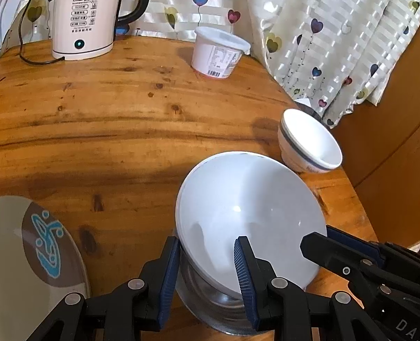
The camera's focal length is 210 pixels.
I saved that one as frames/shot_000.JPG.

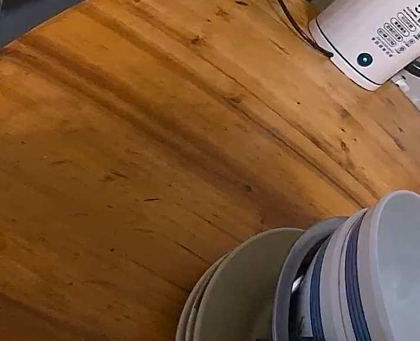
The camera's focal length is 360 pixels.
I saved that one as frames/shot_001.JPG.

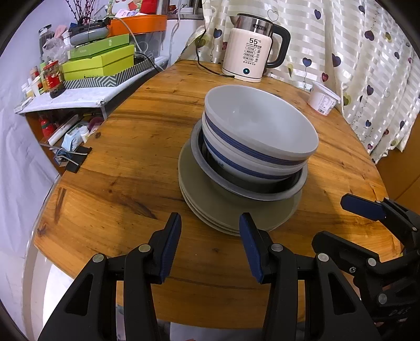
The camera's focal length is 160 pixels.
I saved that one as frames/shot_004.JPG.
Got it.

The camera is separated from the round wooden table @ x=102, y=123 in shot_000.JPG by 25 cm.
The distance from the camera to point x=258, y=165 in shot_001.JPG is 26 cm.
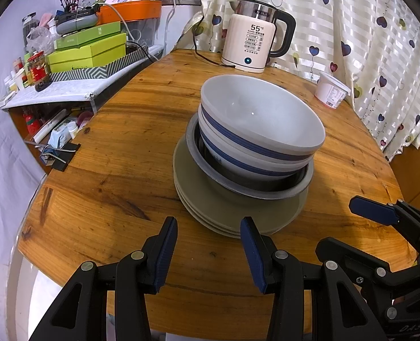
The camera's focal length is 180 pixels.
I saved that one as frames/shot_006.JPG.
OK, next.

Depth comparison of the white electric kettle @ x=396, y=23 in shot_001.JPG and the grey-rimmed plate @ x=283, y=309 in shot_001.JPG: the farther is the white electric kettle.
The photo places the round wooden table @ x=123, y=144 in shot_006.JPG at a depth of 21 cm.
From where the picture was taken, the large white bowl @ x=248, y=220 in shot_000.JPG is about 17 cm away.
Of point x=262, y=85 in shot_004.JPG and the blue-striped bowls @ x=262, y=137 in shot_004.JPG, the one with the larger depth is point x=262, y=85 in shot_004.JPG.
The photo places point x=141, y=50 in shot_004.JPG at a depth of 44 cm.
